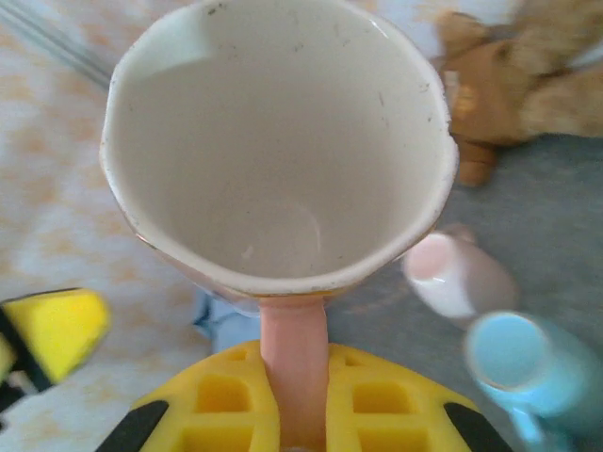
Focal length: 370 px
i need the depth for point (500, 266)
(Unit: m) Approx. 0.380 metres.
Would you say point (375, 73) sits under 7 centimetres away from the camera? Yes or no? No.
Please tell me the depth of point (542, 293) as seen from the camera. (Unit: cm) Approx. 35.8 centimetres.
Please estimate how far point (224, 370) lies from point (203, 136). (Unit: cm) Approx. 8.0 centimetres.
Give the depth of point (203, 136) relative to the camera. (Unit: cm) Approx. 12.5 centimetres.
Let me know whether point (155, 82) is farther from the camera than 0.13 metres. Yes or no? No.
